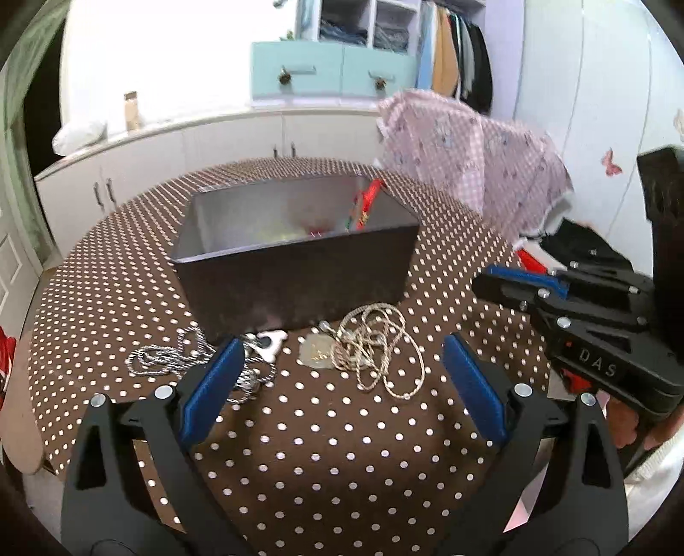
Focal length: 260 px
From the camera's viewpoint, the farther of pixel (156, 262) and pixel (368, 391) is pixel (156, 262).
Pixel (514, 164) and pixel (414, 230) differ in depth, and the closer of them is pixel (414, 230).
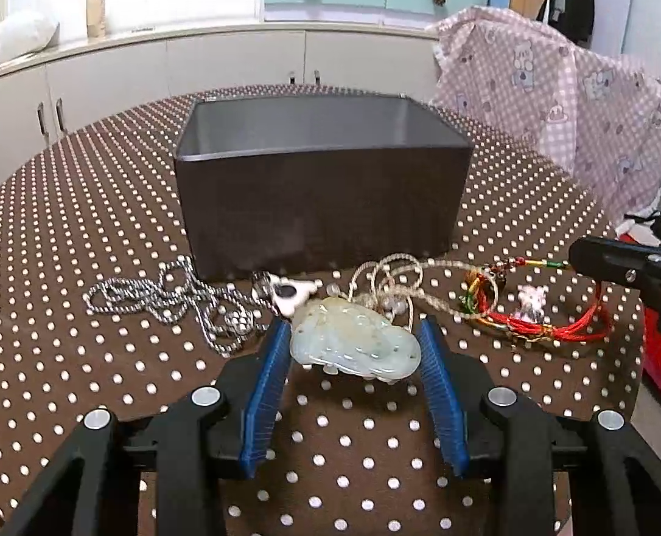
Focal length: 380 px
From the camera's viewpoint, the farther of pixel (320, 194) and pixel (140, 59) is pixel (140, 59).
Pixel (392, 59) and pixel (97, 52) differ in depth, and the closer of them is pixel (97, 52).
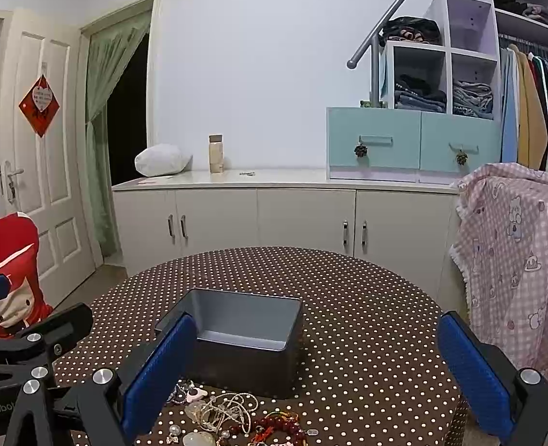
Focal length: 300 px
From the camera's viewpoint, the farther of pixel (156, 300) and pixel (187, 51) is pixel (187, 51).
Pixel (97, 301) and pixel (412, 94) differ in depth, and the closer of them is pixel (97, 301).
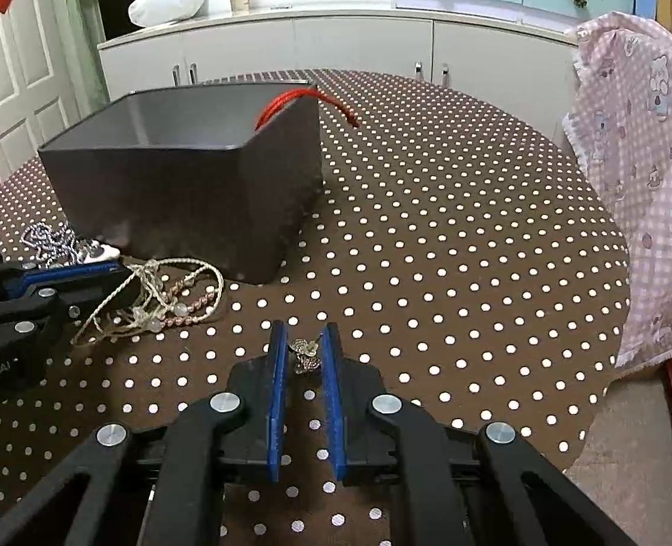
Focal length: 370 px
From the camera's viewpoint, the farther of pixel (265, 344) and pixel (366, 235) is pixel (366, 235).
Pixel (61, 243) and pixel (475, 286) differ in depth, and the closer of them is pixel (475, 286).
